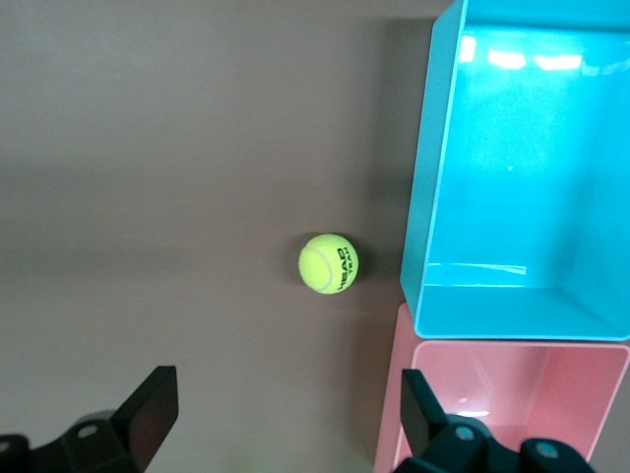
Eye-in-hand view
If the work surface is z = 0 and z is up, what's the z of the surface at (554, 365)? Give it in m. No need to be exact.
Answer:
0.02 m
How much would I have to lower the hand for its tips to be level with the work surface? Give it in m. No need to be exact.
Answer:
0.29 m
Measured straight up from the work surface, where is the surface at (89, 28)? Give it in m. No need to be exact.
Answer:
0.00 m
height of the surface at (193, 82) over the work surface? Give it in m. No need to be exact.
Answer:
0.00 m
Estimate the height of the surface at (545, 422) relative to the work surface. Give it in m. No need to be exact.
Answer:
0.03 m
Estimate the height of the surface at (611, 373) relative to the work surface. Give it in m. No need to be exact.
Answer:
0.09 m
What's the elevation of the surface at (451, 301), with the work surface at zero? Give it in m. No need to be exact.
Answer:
0.03 m
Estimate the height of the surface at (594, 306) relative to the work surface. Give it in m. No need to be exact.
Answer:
0.05 m
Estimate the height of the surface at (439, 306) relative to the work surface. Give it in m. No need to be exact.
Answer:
0.04 m
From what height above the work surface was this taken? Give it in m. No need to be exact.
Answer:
0.42 m
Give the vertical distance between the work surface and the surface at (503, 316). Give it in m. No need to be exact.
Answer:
0.06 m
